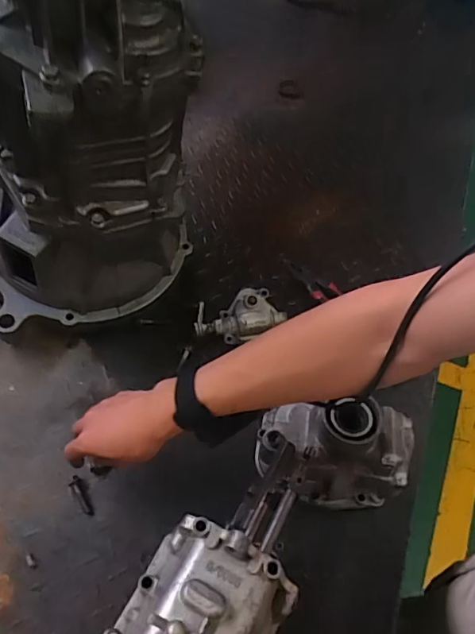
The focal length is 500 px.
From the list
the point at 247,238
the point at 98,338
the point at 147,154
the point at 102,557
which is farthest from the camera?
the point at 247,238

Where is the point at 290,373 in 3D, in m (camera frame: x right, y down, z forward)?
(0.042, 0.045, 0.392)

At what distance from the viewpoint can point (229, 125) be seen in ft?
3.398

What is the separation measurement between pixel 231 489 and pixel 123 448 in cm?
18.8

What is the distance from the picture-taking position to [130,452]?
1.597 feet

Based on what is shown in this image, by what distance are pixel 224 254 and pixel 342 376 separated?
48.8cm

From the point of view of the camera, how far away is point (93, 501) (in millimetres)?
609

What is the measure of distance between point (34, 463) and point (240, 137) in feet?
2.429

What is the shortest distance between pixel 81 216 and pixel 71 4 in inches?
8.89

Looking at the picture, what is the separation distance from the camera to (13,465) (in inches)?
24.97

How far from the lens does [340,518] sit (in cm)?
61.8

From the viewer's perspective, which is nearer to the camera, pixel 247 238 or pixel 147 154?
pixel 147 154

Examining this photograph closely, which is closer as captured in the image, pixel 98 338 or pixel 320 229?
pixel 98 338

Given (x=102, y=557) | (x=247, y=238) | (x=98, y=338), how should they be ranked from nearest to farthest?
1. (x=102, y=557)
2. (x=98, y=338)
3. (x=247, y=238)

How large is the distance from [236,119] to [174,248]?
0.422m

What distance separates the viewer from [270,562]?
0.418 metres

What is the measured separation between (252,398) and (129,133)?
28.0cm

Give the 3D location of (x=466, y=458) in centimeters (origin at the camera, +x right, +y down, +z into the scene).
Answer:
(64.2, 39.7, 138.8)

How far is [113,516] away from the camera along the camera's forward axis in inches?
23.78

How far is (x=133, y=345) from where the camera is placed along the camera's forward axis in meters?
0.733

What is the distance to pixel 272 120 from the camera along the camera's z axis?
42.81 inches

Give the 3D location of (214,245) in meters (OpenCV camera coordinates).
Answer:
(-0.040, -0.122, 0.854)

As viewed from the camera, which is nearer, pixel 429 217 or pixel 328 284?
pixel 328 284
